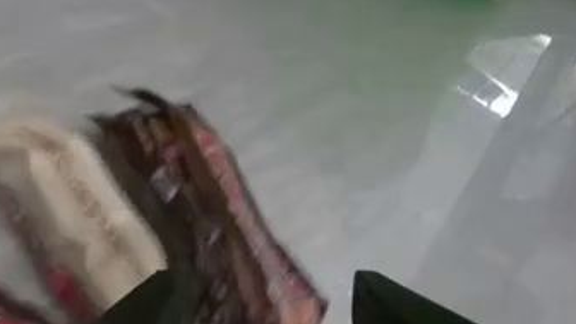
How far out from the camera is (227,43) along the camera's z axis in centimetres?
22.8

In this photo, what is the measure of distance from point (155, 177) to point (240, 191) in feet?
0.081

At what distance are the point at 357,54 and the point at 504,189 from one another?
0.280 feet

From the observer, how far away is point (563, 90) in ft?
1.029

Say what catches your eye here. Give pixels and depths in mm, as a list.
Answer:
- pale twist wrapper [66, 223]: 129 mm

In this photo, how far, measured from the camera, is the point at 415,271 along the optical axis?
0.190 m

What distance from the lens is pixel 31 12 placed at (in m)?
0.195

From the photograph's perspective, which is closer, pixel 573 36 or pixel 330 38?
pixel 330 38

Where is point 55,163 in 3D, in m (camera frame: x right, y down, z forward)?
(-0.059, 0.000, 0.136)

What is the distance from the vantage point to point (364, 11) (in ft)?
0.946

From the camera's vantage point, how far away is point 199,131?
0.158 meters

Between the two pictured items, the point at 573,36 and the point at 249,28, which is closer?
the point at 249,28

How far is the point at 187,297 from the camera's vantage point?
13.5 cm

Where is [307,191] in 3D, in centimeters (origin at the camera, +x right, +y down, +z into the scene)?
(0.6, 1.0, 19.4)

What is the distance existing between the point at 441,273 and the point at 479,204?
1.72 inches

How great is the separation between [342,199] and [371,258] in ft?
0.077

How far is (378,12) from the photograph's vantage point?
11.48 inches

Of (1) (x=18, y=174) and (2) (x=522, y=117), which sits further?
(2) (x=522, y=117)
